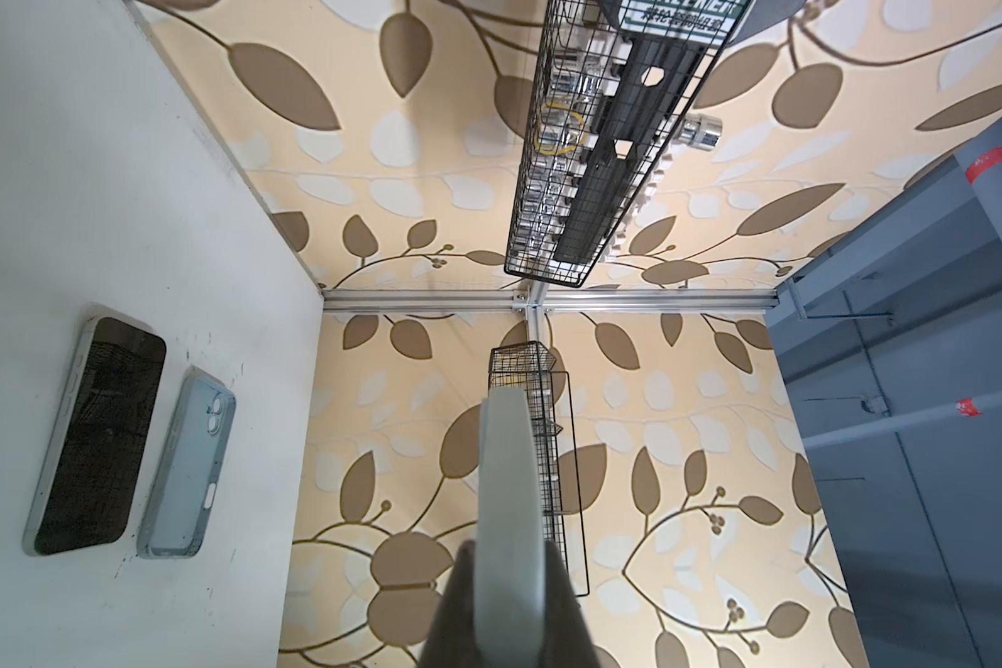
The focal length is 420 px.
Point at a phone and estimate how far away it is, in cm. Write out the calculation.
Position in the image: (102, 427)
Edges: (53, 430), (142, 454)
Span in pixels = sqrt((142 - 53)**2 + (454 - 430)**2) = 92 px
Real span ~ 6.5 cm
Distance from the camera = focal length * real span / span in pixels = 420 * 6.5 / 92 = 29.7 cm
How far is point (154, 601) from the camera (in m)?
0.357
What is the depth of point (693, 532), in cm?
75.0
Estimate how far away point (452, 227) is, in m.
0.672
